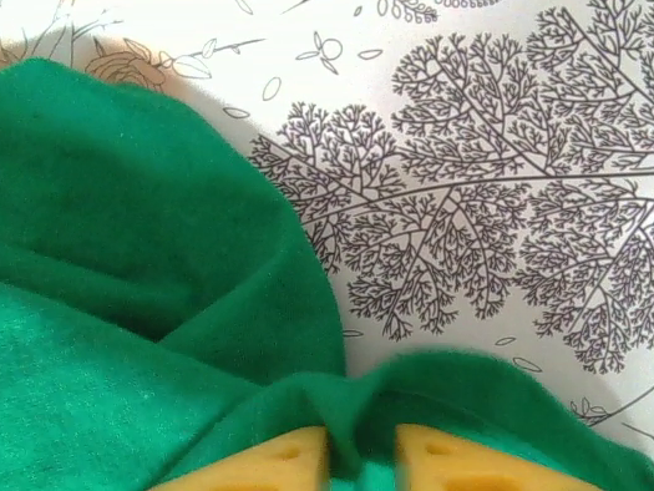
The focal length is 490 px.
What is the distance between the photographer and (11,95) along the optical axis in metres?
0.131

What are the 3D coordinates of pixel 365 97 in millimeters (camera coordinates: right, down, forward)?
(11, -41, 138)

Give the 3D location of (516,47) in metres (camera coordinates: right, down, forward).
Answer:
(0.052, -0.054, 0.131)

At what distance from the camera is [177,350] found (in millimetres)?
109

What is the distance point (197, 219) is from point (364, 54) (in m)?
0.065

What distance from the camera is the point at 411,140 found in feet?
0.449

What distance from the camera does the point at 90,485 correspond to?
92 millimetres

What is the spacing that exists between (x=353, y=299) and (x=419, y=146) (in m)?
0.048

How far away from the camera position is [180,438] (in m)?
0.094

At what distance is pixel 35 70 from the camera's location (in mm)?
134

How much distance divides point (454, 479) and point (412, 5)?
11.9cm

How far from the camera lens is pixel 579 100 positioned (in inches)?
5.10

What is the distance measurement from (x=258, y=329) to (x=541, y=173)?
8.8cm

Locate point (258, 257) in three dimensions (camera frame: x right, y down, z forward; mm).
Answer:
(-18, 3, 129)

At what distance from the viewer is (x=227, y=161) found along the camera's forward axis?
0.132 meters

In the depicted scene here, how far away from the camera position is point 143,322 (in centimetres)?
12.3

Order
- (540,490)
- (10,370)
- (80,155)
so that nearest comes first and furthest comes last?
1. (540,490)
2. (10,370)
3. (80,155)

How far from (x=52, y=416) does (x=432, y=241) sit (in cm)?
10.0

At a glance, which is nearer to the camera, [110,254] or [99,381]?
[99,381]

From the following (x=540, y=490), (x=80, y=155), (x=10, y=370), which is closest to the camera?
(x=540, y=490)

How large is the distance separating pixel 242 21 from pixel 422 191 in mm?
70

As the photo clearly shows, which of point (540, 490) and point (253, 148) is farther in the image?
point (253, 148)

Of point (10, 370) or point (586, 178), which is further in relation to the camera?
point (586, 178)
